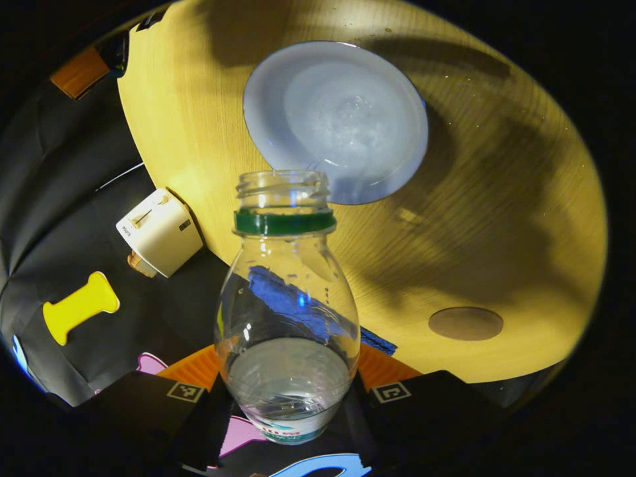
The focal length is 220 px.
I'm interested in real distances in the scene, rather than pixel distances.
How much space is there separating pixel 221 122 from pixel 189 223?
0.33m

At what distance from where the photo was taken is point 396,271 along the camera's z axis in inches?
8.39

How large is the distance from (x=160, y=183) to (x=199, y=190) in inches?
8.39

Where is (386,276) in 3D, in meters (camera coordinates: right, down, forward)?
(0.078, 0.048, 0.227)

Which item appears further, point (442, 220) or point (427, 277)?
point (427, 277)

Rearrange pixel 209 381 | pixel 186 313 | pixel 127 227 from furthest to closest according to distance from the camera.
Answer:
pixel 186 313 → pixel 127 227 → pixel 209 381

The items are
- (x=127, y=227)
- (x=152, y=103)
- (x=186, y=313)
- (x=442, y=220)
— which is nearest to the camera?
(x=442, y=220)

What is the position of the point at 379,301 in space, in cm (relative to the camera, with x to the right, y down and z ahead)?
(8.8, 9.9, 27.6)

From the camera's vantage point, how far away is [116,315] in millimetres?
307

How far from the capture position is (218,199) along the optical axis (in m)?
0.29

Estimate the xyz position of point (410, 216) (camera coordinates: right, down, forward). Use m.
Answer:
(0.074, -0.019, 0.158)

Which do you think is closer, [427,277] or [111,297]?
[427,277]

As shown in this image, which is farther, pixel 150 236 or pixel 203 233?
pixel 203 233

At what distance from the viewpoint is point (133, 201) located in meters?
0.50

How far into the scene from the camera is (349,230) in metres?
0.21

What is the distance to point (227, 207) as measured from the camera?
301 millimetres

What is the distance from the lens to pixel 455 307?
0.665ft

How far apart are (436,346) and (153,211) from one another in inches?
24.95

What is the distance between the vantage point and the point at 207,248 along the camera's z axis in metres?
0.54

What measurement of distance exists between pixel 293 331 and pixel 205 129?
24.5 centimetres

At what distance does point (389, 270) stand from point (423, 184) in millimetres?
118

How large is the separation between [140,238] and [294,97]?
1.396 feet

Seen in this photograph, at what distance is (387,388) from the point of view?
63 millimetres
